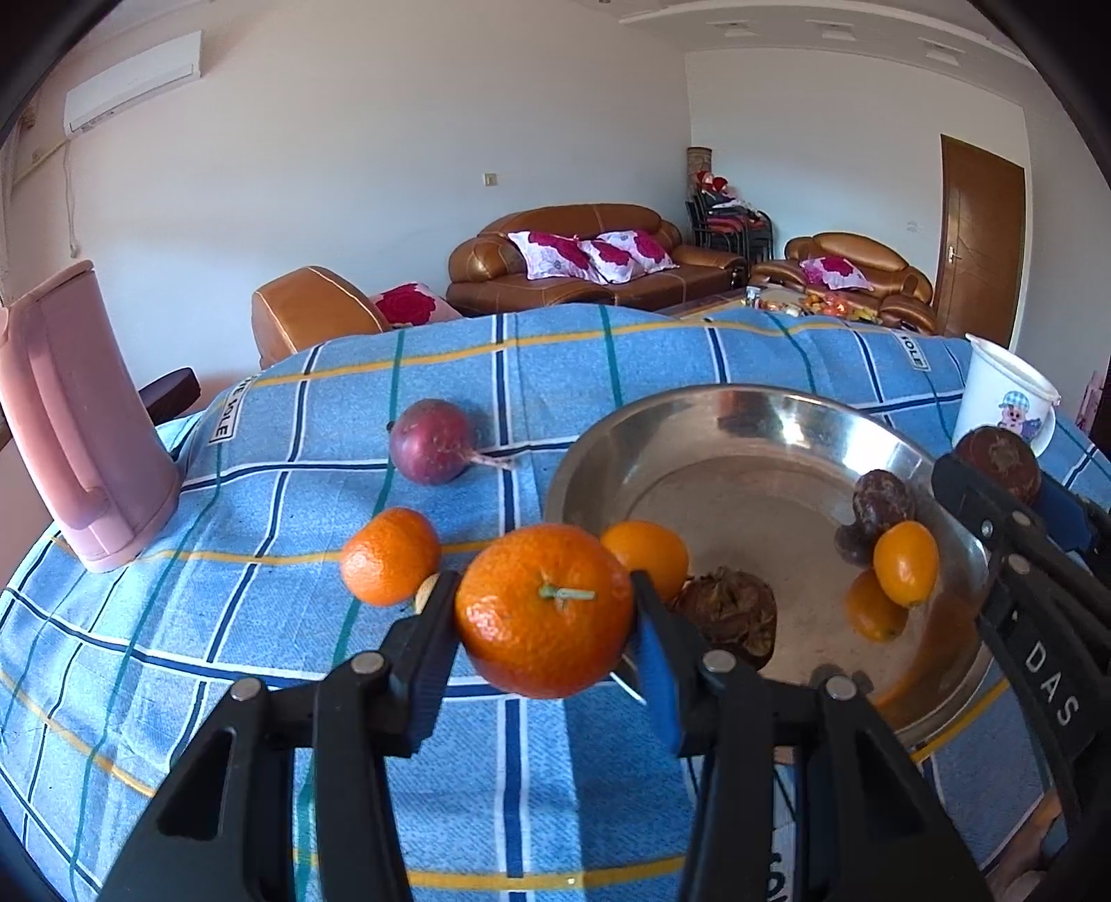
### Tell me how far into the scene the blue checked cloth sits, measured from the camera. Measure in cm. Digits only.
11

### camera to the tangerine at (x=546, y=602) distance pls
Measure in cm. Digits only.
9

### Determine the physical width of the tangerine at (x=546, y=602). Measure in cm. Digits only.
4

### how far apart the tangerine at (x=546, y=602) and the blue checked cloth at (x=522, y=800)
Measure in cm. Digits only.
8

